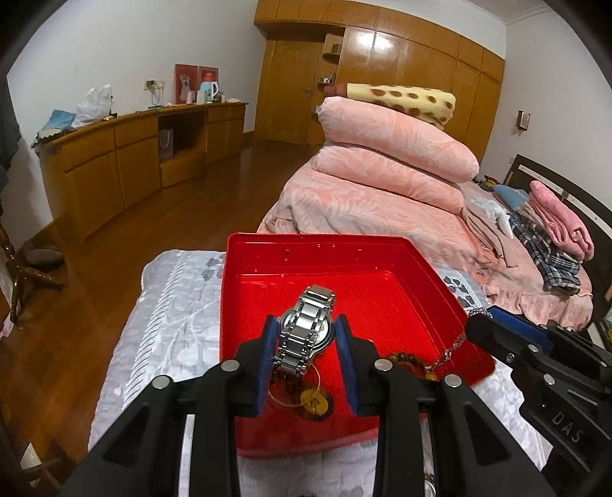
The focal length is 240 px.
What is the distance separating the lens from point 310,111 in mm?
3057

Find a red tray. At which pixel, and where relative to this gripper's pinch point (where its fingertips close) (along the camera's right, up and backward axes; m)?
(344,250), offset (0.052, 0.048, -0.186)

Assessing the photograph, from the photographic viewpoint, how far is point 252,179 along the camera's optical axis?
1.920 meters

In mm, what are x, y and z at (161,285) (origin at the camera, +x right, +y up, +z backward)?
(-188, -33, -264)

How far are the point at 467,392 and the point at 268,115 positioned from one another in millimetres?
4056

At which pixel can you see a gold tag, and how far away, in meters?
[312, 400], 0.186 meters

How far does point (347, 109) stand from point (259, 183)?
4.199 feet

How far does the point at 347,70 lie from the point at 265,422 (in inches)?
133.58

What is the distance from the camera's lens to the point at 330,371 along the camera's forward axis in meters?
0.218

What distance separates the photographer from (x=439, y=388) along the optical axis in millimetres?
63

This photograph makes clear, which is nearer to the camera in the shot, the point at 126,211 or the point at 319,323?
the point at 319,323

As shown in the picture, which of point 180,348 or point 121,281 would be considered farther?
point 121,281

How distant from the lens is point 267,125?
11.027ft

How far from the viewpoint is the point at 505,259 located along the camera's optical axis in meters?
0.643

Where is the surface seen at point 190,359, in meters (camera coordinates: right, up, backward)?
(-0.115, -0.099, -0.199)

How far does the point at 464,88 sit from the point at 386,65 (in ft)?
3.724

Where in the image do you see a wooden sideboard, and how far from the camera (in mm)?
(126, 161), 1032 mm

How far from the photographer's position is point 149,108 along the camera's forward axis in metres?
1.338

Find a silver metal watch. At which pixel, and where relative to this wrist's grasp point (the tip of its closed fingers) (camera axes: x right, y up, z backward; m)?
(306,329), offset (0.000, 0.001, 0.019)

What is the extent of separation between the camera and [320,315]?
0.385 feet
